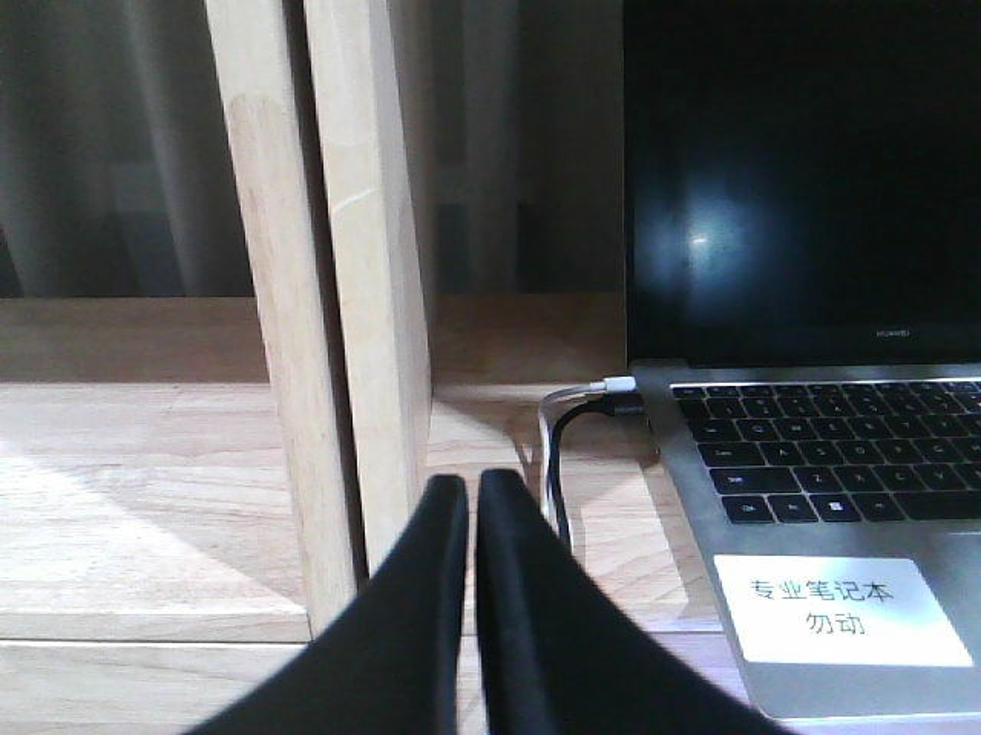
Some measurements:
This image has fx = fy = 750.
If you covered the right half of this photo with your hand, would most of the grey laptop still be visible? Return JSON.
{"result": "no"}

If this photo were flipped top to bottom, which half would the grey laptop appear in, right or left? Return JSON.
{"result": "right"}

